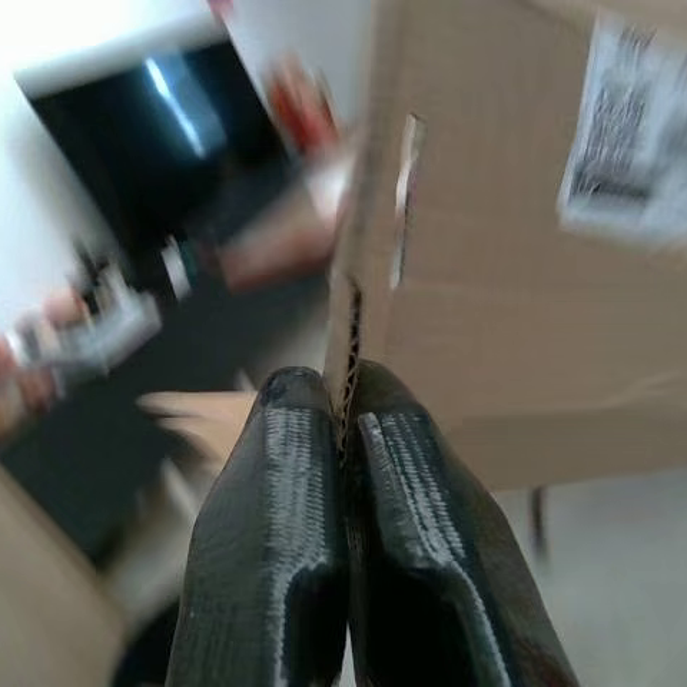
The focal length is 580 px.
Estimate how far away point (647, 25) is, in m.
0.140
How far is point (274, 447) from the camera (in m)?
0.065
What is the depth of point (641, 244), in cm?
15.8
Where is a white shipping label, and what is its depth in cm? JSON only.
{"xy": [653, 163], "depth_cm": 15.1}
